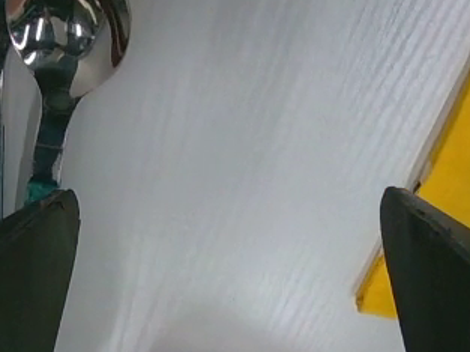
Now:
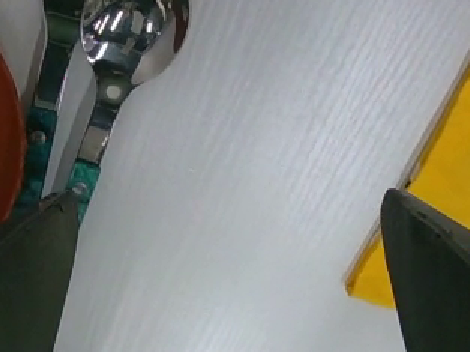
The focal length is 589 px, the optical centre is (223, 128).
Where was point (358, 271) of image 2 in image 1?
[367, 283]
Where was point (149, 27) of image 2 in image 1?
[79, 32]
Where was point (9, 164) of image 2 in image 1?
out of view
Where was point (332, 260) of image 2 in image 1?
[338, 272]
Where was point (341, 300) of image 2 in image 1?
[351, 315]
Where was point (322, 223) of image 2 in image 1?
[321, 232]
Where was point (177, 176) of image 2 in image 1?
[148, 189]
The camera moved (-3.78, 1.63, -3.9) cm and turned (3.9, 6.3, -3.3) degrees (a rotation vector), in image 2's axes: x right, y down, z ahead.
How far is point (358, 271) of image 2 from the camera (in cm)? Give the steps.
In image 1: (367, 283)
Lens distortion: small
Without the rotation = (367, 283) rotated by (-3.9, -6.3, 3.3) degrees = (292, 329)
Shift in x = 292 - 358 = -66 px
Pixels from centre = 292 - 223 = 69 px
Depth = (focal length * move right - pixels from centre * move ahead) / shift = (589 * (-3.78) - 69 * (-3.9)) / (-66) = (-2226.42 - (-269.1)) / (-66) = -1957.32 / (-66) = 29.7 cm
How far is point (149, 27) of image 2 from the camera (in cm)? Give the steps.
In image 1: (79, 32)
Lens distortion: small
Without the rotation = (79, 32) rotated by (-3.9, -6.3, 3.3) degrees = (15, 60)
Shift in x = 15 - 149 = -134 px
Pixels from centre = 15 - 223 = -208 px
Depth = (focal length * move right - pixels from centre * move ahead) / shift = (589 * (-3.78) - (-208) * (-3.9)) / (-134) = (-2226.42 - 811.2) / (-134) = -3037.62 / (-134) = 22.7 cm
